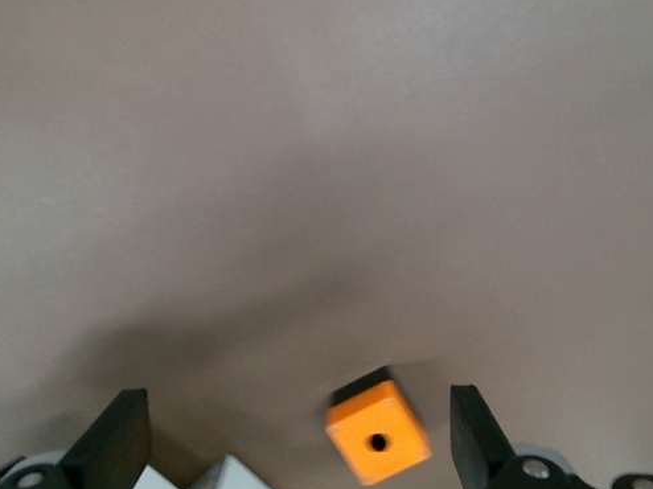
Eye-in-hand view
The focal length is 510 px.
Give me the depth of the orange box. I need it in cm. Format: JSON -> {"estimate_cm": 49.6}
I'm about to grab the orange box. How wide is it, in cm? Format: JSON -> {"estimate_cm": 8.1}
